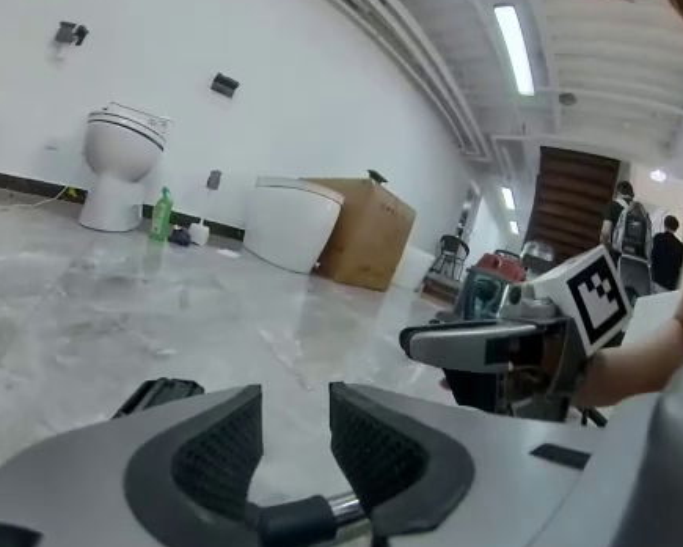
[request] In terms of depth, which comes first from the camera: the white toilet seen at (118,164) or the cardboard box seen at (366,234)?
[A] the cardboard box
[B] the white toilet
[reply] B
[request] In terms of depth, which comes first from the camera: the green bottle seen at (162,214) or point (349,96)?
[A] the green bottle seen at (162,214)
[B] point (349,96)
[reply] A
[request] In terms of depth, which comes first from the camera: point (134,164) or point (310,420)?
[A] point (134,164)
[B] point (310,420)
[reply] B
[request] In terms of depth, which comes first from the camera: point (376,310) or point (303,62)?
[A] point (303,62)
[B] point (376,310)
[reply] B
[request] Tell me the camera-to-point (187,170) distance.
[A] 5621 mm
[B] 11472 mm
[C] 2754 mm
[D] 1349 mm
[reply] D
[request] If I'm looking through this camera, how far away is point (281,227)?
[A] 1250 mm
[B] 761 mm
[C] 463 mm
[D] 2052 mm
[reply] A
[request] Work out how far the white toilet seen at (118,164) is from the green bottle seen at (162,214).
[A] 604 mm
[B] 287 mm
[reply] B
